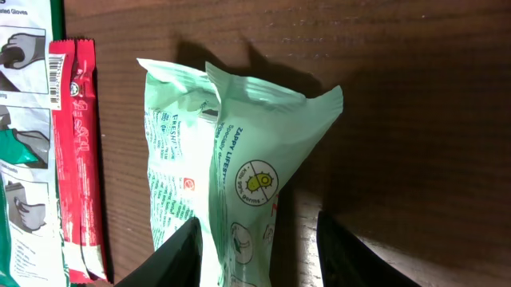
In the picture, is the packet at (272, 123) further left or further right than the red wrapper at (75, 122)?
right

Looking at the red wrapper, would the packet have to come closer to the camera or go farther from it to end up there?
farther

